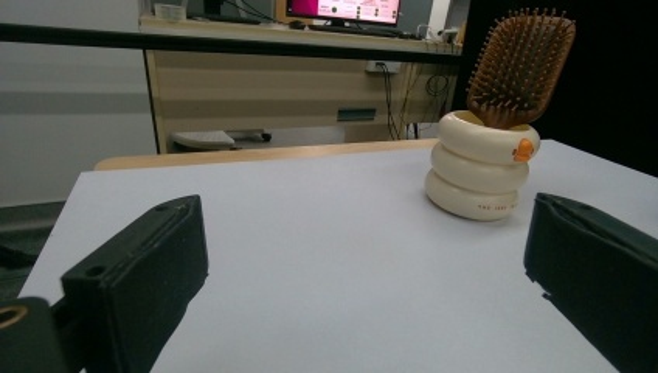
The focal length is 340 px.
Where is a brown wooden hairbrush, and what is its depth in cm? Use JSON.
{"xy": [528, 42], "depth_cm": 35.0}
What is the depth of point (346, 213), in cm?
35.1
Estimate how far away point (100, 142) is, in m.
1.255
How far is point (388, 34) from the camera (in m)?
1.684
